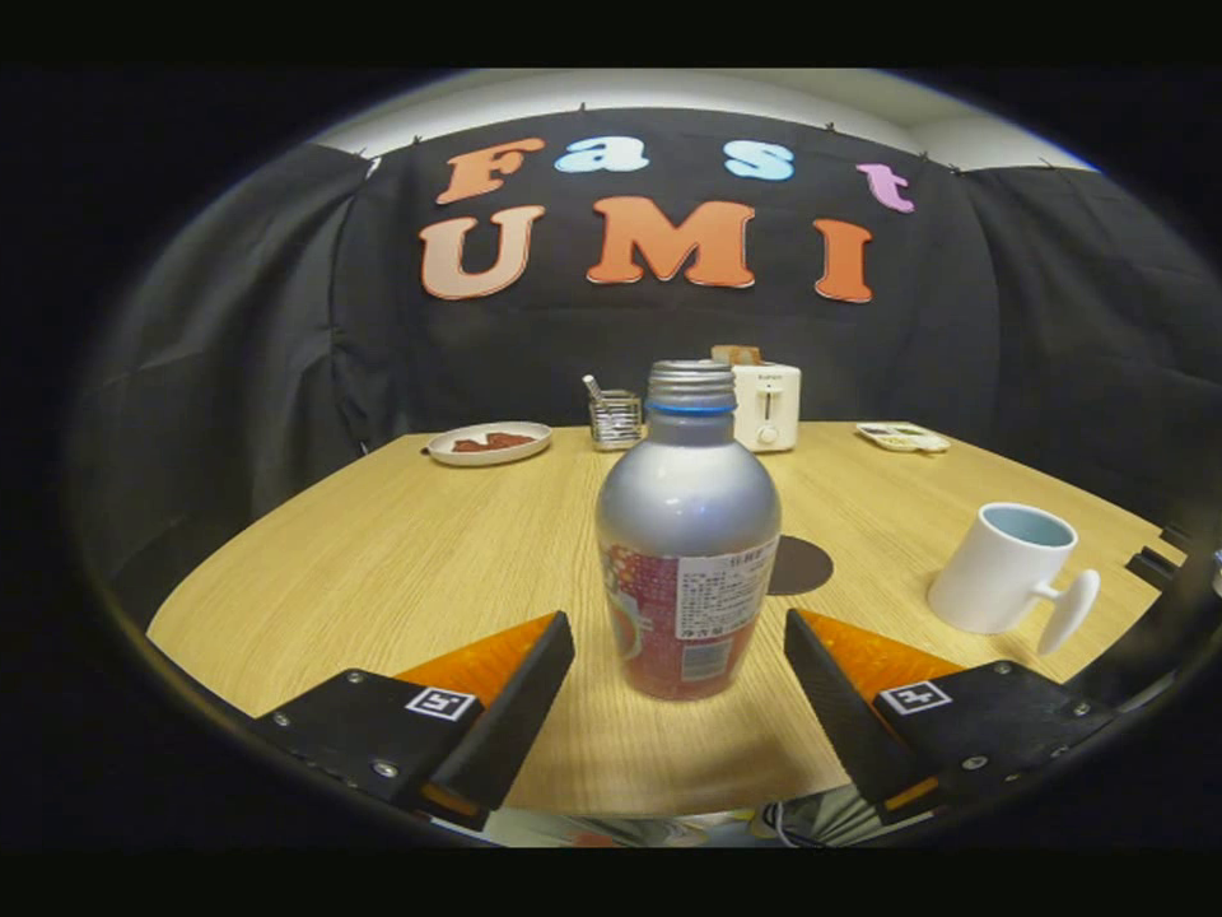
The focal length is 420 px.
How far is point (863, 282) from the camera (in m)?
0.633
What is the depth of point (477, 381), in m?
0.742
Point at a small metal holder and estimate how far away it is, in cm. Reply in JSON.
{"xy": [612, 417], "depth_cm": 56.8}
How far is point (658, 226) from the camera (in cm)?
61.8
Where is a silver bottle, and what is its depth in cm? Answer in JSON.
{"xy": [686, 534], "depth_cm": 11.9}
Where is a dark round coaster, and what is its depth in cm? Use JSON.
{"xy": [801, 563], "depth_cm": 27.2}
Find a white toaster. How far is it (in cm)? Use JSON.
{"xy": [765, 405], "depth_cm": 54.8}
